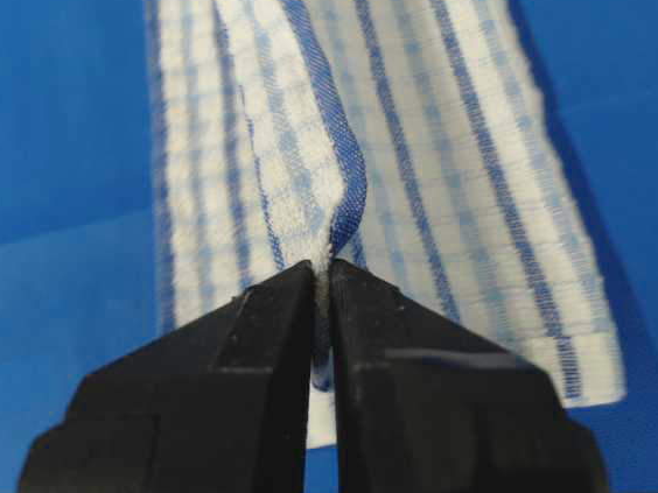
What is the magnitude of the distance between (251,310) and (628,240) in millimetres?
143

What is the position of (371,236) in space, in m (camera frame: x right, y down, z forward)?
(0.013, -0.003, 0.234)

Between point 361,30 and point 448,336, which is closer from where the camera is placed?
point 448,336

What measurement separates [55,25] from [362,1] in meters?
0.12

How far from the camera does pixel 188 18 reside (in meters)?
0.28

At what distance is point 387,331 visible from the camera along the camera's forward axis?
0.10 m

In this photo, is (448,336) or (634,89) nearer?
(448,336)

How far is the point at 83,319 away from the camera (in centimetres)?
24.8

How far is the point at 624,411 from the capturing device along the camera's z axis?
202mm

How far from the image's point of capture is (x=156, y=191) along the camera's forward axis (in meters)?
0.26

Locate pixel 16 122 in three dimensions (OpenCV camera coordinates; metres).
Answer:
(-0.118, -0.047, 0.287)

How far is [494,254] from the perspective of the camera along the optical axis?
8.84 inches

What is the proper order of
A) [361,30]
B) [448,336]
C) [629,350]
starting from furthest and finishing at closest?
1. [361,30]
2. [629,350]
3. [448,336]

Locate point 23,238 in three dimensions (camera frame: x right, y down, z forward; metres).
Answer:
(-0.107, -0.003, 0.266)

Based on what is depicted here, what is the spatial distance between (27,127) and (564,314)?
0.668 ft

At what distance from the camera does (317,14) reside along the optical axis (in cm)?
26.5

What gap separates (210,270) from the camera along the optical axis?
243 mm

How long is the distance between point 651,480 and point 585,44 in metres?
0.14

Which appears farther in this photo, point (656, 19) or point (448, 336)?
point (656, 19)

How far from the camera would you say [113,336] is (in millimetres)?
243

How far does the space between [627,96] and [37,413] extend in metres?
0.21

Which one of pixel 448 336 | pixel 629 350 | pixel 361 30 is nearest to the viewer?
pixel 448 336
